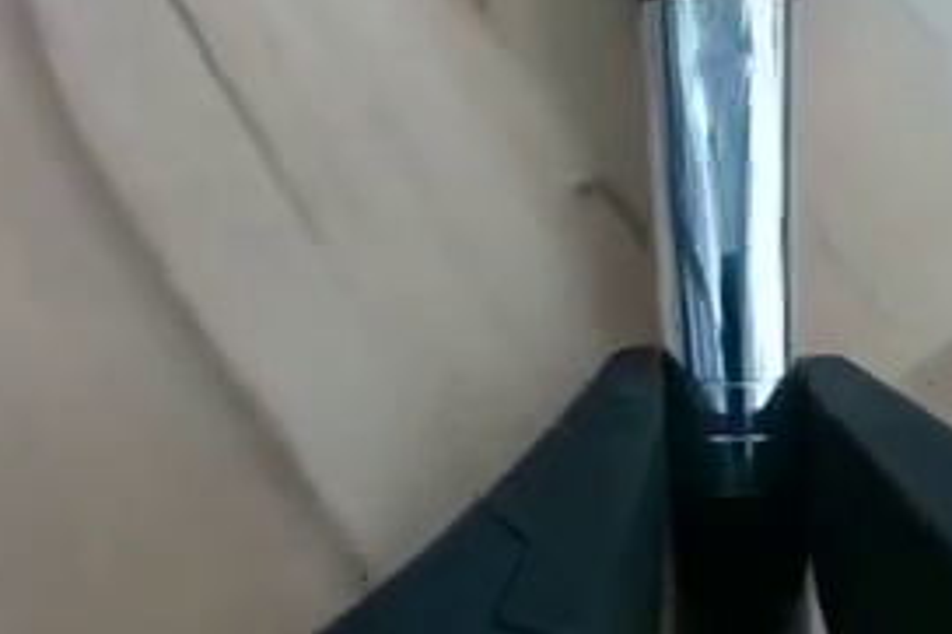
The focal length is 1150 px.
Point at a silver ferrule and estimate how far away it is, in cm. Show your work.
Pixel: (722, 96)
Endpoints: (659, 241), (789, 241)
Span in pixels = 789 - 659 = 130 px
True span ≈ 1.1 cm
Depth = focal length × true span / span in pixels = 1150 × 1.1 / 130 = 9.7 cm
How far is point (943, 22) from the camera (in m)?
0.112
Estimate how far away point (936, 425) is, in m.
0.089
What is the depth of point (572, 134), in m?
0.107
